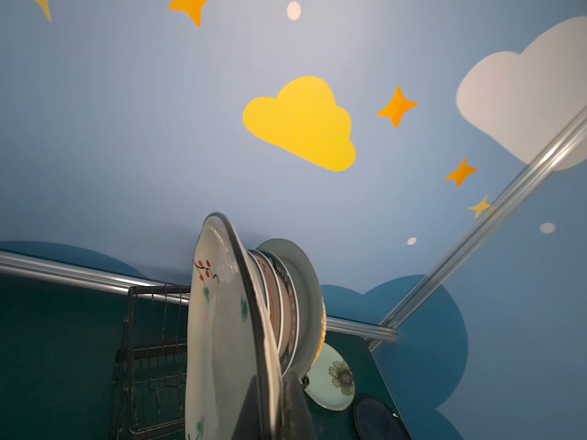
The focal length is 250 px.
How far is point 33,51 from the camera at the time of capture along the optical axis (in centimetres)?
34.7

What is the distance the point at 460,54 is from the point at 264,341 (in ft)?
2.013

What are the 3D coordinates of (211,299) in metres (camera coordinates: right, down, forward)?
(-0.060, 0.054, 0.169)

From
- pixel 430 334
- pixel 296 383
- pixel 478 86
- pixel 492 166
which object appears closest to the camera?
pixel 296 383

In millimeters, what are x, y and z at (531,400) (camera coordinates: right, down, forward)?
(538, 383, 583)

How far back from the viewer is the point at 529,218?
710mm

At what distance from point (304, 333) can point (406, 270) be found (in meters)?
0.592

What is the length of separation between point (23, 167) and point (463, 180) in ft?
3.113

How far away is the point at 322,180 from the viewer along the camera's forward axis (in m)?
0.573

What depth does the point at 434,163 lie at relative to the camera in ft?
2.041

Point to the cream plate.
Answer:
[223, 343]

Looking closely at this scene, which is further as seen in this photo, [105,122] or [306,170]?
[306,170]

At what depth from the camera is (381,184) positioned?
618 millimetres

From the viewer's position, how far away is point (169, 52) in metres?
0.387

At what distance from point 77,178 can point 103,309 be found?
0.296m

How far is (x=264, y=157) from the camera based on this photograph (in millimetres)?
511

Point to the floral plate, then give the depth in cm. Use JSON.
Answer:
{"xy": [334, 380], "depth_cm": 70.0}

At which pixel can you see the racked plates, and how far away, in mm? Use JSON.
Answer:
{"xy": [290, 297], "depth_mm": 339}

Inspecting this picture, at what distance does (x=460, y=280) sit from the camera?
31.25 inches

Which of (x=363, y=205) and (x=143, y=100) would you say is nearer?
(x=143, y=100)
